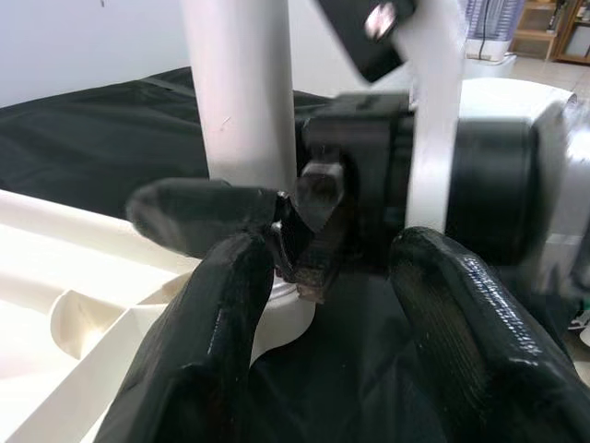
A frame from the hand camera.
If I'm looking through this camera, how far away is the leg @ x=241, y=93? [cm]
About 12.5 centimetres.
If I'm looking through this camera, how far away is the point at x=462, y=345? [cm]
About 6.4 centimetres.
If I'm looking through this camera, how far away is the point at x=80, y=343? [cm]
About 15.5 centimetres.
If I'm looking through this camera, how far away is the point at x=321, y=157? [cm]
About 10.6 centimetres.
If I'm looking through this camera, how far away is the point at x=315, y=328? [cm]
About 19.5 centimetres.
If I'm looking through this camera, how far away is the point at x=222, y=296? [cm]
About 6.7 centimetres.
